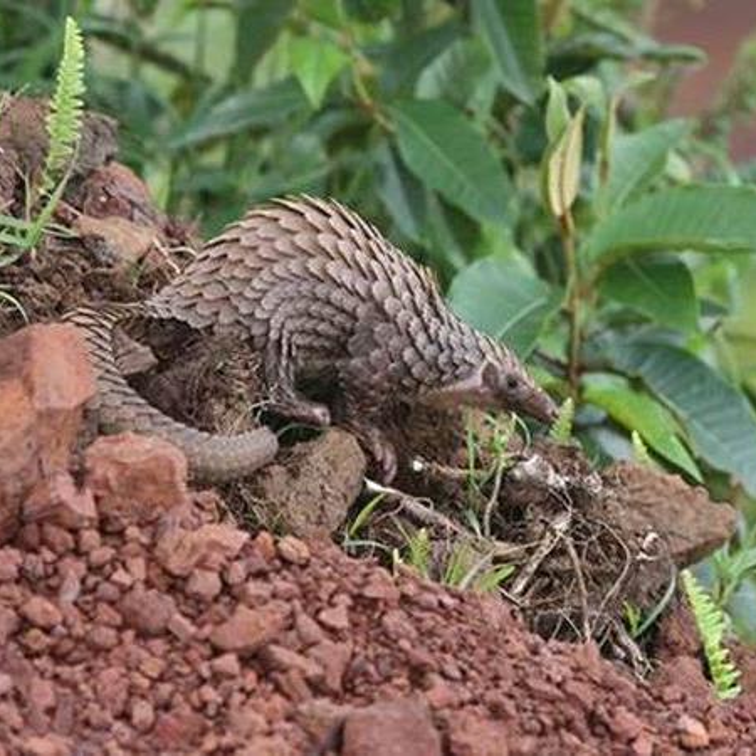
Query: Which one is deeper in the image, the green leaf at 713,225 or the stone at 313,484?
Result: the green leaf
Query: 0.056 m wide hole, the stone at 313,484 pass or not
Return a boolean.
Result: false
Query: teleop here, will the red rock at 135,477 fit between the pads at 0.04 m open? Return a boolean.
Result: false
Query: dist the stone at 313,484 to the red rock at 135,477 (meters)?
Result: approximately 0.24 m
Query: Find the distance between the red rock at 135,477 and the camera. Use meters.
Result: approximately 2.96 m
